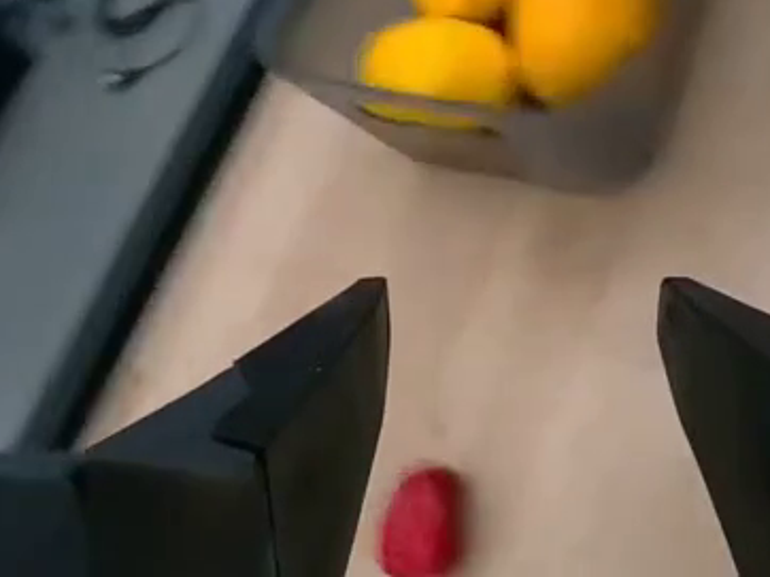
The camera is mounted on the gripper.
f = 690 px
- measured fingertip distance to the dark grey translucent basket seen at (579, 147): 4.9 in
